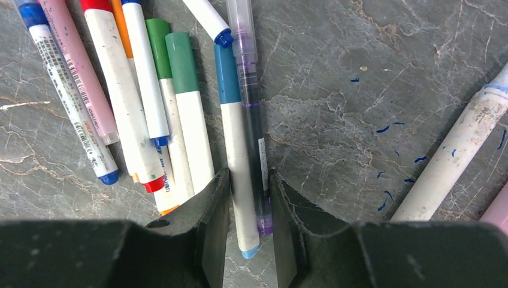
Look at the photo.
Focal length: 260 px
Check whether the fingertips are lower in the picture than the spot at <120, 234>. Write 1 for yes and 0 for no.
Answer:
0
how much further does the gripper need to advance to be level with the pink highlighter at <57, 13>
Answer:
Approximately 0.058 m
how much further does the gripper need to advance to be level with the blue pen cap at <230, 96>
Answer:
Approximately 0.023 m
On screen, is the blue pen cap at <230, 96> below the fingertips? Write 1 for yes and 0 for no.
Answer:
0
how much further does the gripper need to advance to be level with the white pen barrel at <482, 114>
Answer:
Approximately 0.008 m
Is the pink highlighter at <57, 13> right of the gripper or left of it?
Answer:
Left
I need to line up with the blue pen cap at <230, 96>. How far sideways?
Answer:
0.010 m left
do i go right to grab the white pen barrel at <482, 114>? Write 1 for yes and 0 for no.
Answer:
1
